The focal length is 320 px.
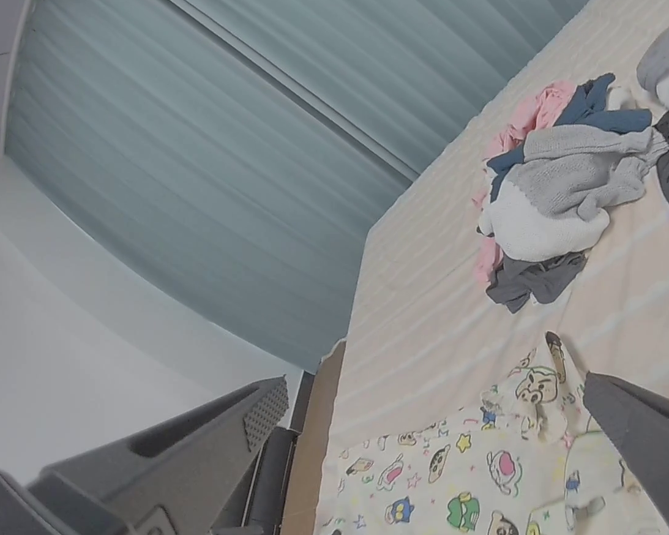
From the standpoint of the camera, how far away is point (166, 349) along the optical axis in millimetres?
1961

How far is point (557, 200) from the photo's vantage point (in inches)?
11.92

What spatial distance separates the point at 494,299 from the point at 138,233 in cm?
212.3

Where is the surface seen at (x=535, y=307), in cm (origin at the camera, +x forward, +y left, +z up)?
(36.1, -25.9, -6.0)

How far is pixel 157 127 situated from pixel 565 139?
5.966 feet

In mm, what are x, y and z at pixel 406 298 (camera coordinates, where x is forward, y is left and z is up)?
(734, -166, -74)

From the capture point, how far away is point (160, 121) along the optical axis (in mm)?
1506

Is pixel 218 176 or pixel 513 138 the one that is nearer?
pixel 513 138

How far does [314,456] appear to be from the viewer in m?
1.730

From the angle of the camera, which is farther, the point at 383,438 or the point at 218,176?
the point at 218,176

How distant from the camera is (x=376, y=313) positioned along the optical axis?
0.854m

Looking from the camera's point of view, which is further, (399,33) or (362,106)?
(362,106)

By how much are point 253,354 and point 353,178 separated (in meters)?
1.454

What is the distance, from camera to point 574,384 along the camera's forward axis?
243 millimetres

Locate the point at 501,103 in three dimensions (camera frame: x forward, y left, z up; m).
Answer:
(0.835, -0.518, 0.530)

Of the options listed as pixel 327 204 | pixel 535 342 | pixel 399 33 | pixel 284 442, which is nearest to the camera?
pixel 535 342

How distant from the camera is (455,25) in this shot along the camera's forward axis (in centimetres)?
100.2

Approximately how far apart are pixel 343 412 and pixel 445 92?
125.3 centimetres

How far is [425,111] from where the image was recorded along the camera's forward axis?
1.237m

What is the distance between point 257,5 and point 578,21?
126.6 cm

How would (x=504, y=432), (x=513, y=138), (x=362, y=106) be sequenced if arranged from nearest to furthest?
(x=504, y=432) → (x=513, y=138) → (x=362, y=106)

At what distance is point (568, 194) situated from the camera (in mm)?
298

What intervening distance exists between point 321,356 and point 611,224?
2.170m
